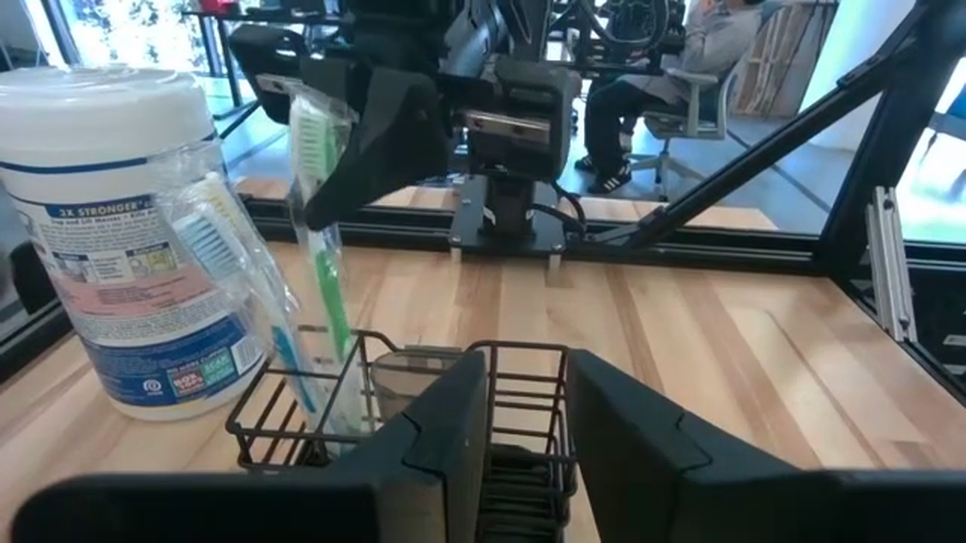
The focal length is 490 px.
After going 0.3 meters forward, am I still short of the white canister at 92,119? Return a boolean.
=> false
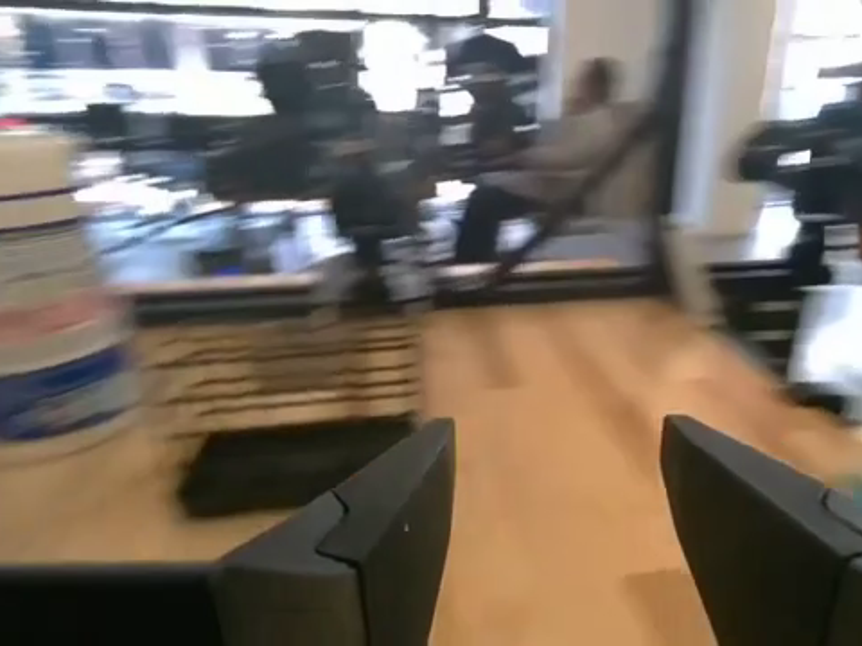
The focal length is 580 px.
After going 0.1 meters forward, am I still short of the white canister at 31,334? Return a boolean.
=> true
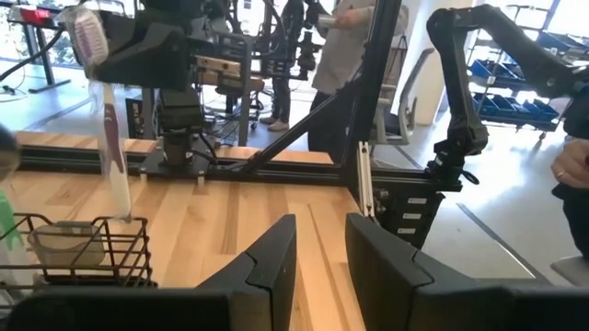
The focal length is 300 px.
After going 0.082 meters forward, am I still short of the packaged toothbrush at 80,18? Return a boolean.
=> true
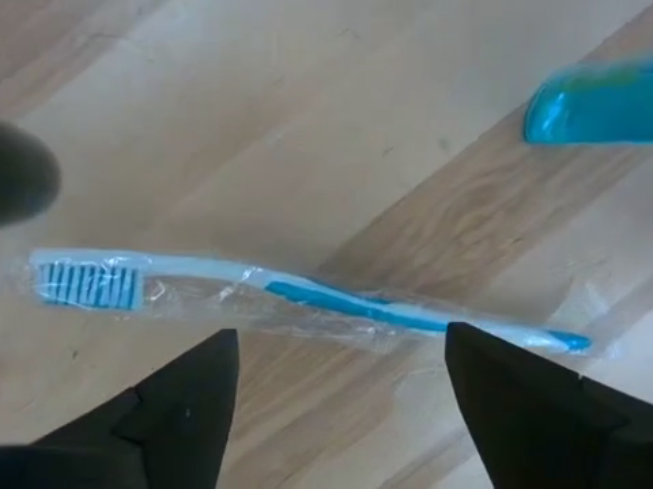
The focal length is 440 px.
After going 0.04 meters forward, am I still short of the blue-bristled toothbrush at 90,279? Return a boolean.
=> false
